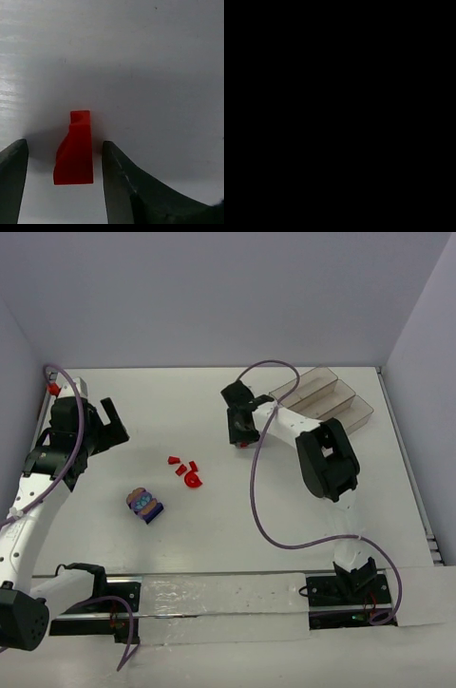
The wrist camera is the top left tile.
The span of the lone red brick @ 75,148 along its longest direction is 0.034m.
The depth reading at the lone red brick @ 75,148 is 0.137m.
